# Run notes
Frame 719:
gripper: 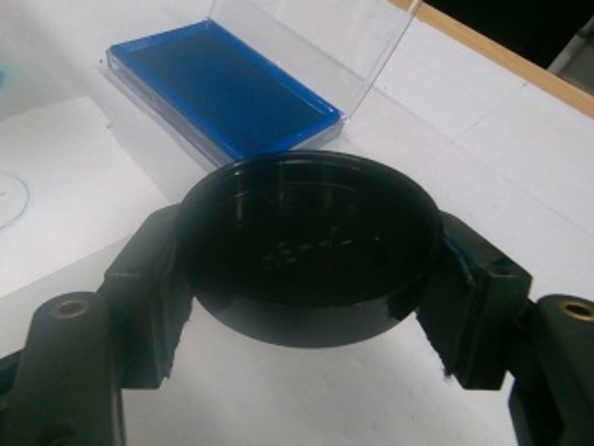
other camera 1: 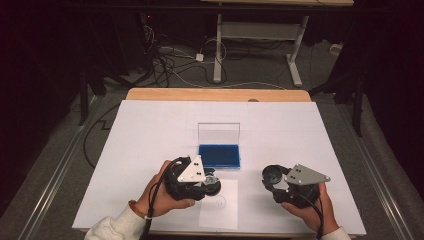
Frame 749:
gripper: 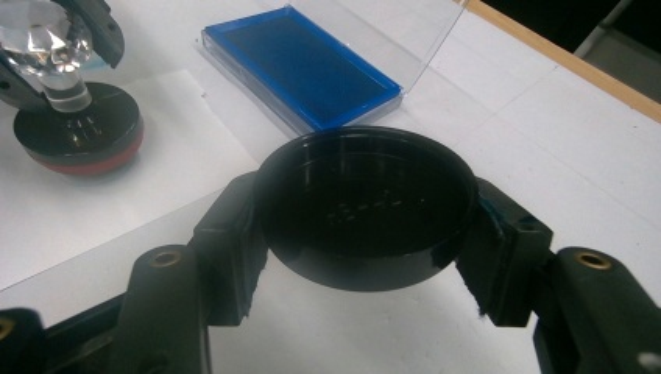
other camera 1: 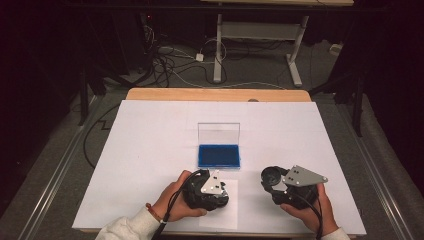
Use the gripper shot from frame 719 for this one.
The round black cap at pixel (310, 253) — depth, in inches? 3.9 inches.
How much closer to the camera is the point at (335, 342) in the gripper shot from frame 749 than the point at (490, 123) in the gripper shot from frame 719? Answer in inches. 6.7 inches.
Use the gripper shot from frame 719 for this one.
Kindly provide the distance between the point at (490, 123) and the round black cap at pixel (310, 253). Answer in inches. 11.0 inches.
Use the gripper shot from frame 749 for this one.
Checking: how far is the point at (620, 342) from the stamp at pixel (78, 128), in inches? 7.6 inches.
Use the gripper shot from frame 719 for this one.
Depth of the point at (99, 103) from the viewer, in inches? 9.4 inches.
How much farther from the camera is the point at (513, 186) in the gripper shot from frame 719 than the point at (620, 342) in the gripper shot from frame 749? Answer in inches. 9.1 inches.
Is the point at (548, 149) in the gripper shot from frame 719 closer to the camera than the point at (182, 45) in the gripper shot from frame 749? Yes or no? No.
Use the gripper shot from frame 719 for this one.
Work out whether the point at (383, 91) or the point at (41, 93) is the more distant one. The point at (383, 91).
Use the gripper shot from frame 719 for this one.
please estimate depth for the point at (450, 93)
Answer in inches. 13.3 inches.
